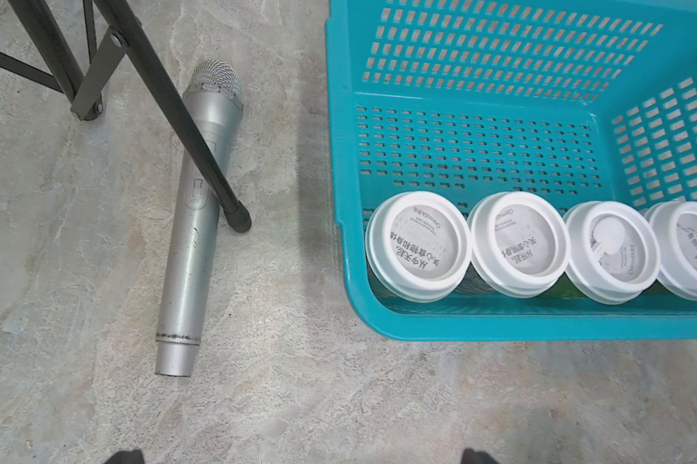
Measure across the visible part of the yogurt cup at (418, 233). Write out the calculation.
Real size ~ 7.0 cm
Opposite edges: (418, 191), (418, 302)
Size in the image = 302 - 191 = 111 px
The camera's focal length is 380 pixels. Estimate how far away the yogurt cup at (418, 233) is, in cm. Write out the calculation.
Distance from the camera = focal length * real size / size in the image = 380 * 7.0 / 111 = 24.0 cm
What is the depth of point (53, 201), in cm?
29.9
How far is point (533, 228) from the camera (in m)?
0.275
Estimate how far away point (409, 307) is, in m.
0.268
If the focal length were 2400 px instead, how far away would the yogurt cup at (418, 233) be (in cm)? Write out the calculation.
Distance from the camera = focal length * real size / size in the image = 2400 * 7.0 / 111 = 151.4 cm
